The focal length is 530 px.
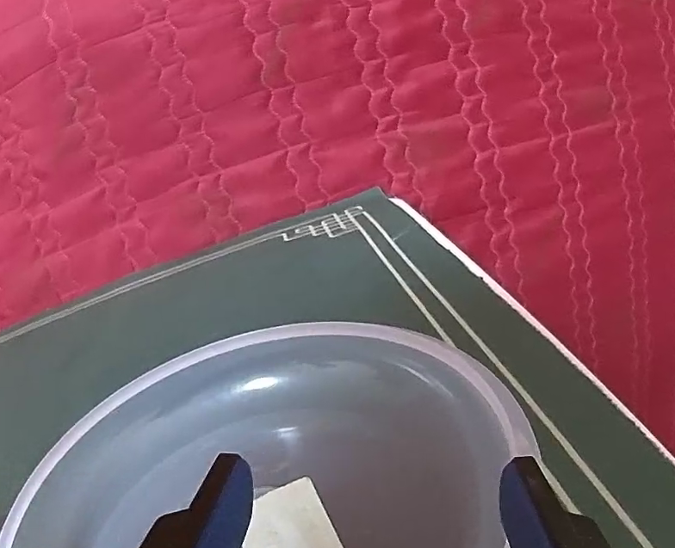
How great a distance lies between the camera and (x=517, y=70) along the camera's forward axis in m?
0.549

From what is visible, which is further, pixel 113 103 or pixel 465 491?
pixel 113 103

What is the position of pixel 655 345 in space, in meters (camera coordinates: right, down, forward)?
(0.485, 0.100, 0.703)

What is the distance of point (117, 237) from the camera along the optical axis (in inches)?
21.55

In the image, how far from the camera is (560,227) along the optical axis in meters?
0.611

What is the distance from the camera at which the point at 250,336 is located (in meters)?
0.277

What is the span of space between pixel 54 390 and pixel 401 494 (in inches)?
11.75

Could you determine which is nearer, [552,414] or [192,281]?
[552,414]

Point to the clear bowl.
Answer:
[458,364]

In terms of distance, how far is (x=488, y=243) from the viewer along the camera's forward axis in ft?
1.979

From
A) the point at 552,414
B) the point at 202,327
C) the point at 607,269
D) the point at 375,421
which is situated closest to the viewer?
the point at 552,414

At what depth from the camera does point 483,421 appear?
18.9cm

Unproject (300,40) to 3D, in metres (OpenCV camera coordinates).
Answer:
(-0.040, -0.242, 0.512)

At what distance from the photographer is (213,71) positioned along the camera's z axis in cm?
51.0

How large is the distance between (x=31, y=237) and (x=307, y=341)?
1.411ft

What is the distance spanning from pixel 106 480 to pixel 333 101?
0.431 m

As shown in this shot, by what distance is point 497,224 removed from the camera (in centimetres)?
59.8

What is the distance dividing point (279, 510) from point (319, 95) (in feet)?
1.507
